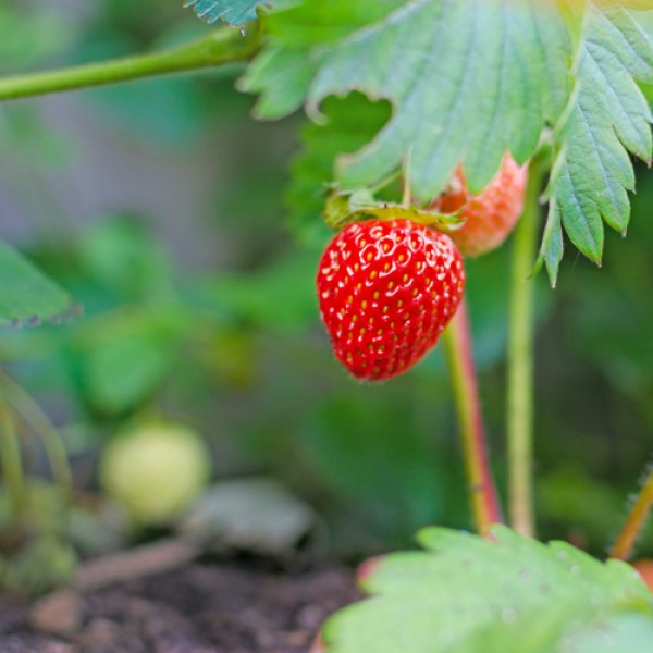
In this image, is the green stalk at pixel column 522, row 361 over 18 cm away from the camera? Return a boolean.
True
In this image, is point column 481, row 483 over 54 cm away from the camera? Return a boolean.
False
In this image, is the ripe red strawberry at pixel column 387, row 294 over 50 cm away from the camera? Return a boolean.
False
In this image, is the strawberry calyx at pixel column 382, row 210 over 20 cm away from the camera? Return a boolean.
True
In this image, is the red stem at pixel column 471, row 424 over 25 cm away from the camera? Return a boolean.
True
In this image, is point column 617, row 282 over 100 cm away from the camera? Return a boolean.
False
